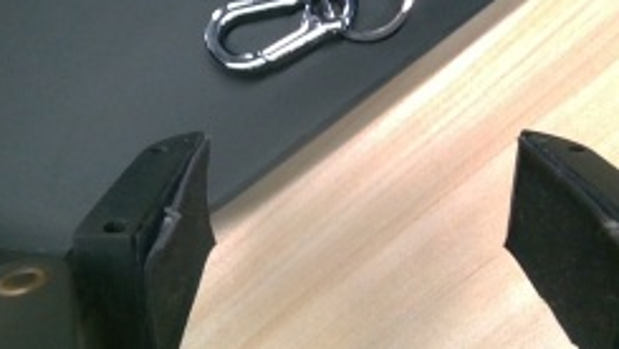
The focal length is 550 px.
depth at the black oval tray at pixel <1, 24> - 6 in
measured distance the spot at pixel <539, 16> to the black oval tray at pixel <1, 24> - 7 in
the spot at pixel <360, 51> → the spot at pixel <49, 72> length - 4 in
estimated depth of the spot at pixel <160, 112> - 7 in
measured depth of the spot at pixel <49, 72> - 7 in
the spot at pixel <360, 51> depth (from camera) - 7 in
